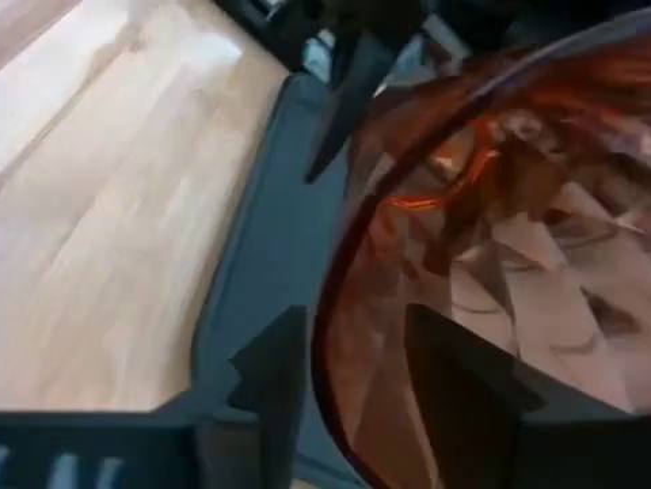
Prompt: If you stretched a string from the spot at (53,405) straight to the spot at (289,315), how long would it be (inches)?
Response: ~8 inches

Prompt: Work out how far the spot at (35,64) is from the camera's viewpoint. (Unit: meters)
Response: ~0.30 meters

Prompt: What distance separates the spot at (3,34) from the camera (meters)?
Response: ~0.30 meters

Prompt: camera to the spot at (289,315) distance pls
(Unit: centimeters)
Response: ~9 centimeters

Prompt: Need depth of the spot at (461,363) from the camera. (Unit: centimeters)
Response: ~7 centimeters

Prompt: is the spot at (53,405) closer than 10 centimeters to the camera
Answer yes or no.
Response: no

